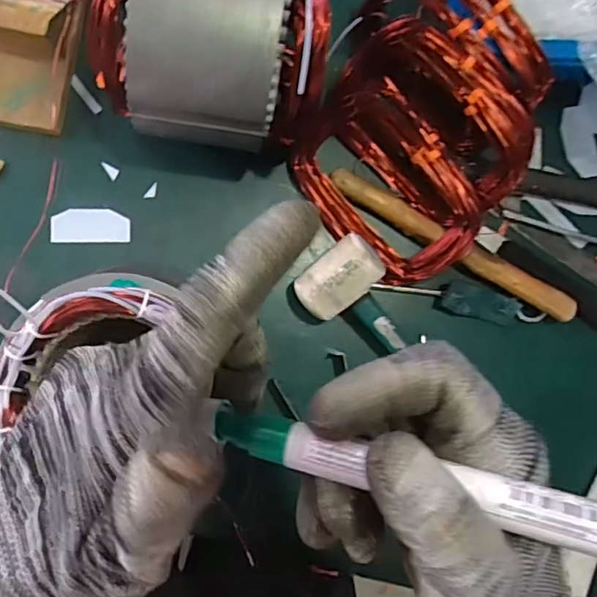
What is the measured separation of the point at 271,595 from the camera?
39.4 centimetres

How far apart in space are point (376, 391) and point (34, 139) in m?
0.45

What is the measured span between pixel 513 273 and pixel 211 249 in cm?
27.5

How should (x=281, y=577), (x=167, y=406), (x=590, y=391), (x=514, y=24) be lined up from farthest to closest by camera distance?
(x=590, y=391) > (x=514, y=24) > (x=281, y=577) > (x=167, y=406)

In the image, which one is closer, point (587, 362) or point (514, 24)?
point (514, 24)

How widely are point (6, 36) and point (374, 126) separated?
33.1cm

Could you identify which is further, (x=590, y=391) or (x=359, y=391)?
(x=590, y=391)

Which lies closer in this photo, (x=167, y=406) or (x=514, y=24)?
(x=167, y=406)

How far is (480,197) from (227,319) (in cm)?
40.7

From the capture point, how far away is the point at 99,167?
1.690 feet

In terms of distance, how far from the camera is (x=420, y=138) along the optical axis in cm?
50.0

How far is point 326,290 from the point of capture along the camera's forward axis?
486 millimetres

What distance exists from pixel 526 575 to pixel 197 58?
1.185 ft

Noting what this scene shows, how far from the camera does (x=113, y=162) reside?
0.52 m

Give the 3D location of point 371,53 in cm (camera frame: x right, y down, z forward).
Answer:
(6.2, -21.3, 50.3)

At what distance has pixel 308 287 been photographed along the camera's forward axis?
495 millimetres

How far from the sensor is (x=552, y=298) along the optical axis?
1.726 feet

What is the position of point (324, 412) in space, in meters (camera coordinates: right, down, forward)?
(0.008, 0.035, 0.179)

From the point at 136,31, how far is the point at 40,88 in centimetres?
16.1

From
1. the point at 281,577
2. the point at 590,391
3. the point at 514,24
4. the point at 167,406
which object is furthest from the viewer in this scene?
the point at 590,391

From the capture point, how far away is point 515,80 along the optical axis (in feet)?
1.58

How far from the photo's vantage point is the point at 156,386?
6.34 inches

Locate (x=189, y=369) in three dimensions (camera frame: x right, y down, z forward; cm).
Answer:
(-3.1, 2.0, 16.3)
